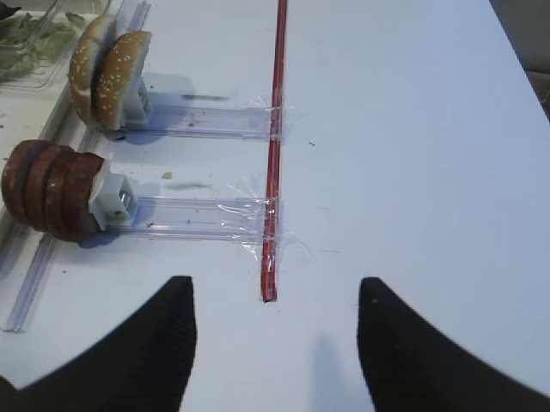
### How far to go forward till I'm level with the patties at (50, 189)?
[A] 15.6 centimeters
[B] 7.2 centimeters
A

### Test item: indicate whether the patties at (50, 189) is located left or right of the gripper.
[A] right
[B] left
B

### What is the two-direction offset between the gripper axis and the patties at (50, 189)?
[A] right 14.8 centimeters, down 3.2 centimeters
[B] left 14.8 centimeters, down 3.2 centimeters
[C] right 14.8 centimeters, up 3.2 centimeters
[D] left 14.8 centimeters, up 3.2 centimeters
B

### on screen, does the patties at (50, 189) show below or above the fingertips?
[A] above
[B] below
A

